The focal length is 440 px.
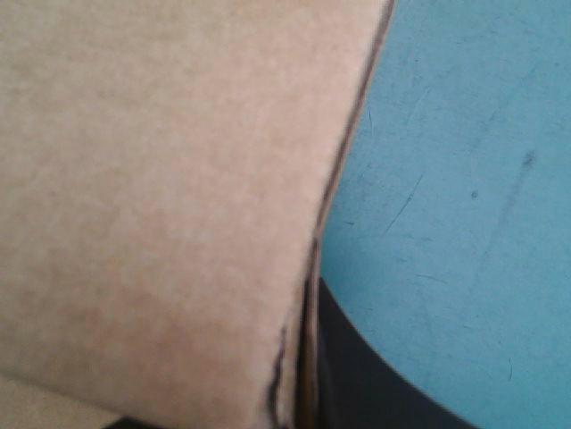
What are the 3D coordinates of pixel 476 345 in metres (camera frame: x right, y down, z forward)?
(0.106, 0.083, 0.245)

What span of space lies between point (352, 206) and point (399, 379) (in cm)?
18.1

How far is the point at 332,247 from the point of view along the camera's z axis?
25.1cm

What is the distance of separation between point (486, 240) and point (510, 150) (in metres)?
0.05

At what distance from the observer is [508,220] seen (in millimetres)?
247

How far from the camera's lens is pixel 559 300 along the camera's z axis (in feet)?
0.80

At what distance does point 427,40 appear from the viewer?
9.97 inches

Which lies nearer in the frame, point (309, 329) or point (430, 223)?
point (309, 329)

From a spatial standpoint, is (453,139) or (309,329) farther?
(453,139)

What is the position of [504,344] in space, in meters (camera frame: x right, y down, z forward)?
(0.121, 0.083, 0.244)

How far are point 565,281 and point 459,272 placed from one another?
0.187 feet

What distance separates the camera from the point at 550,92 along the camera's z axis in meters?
0.25

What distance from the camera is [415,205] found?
0.25m

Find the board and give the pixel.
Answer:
(160, 196)

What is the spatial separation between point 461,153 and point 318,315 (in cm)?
18.5

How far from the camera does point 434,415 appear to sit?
2.48 inches

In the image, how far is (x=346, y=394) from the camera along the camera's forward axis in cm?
6.9
